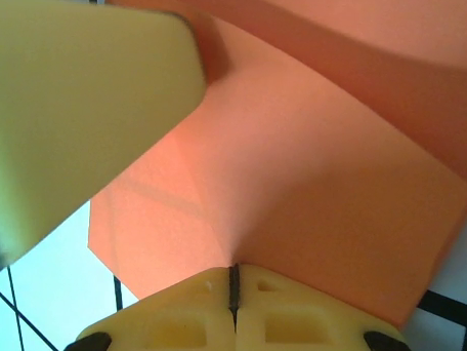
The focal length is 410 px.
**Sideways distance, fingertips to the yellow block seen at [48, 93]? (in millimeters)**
From here, 24 millimeters left.

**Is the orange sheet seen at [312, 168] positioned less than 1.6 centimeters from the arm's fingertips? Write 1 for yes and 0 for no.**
0

